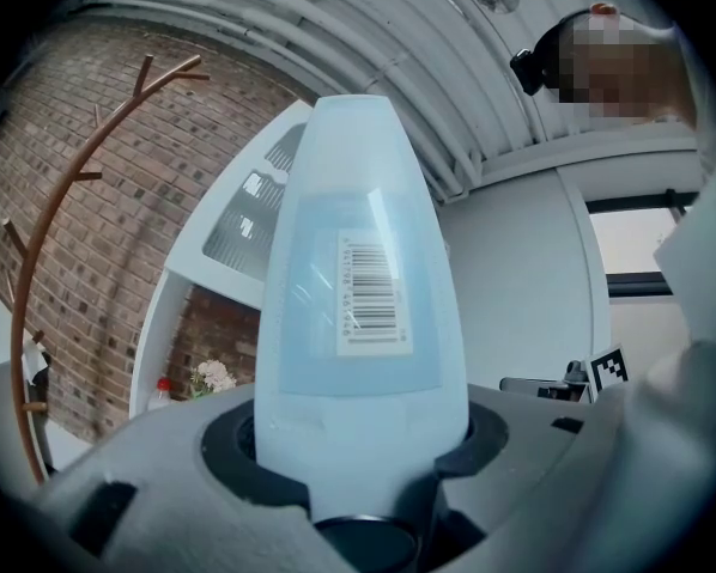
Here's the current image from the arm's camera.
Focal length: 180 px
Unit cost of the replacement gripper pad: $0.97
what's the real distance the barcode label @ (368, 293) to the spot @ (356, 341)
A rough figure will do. 2 centimeters
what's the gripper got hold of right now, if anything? a pale blue plastic bottle
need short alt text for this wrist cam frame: Gripper holding a pale blue bottle in a brick-walled room
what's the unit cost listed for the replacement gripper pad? $0.97
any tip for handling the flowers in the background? Move them gently and avoid squeezing the white blooms, since petals crush easily.
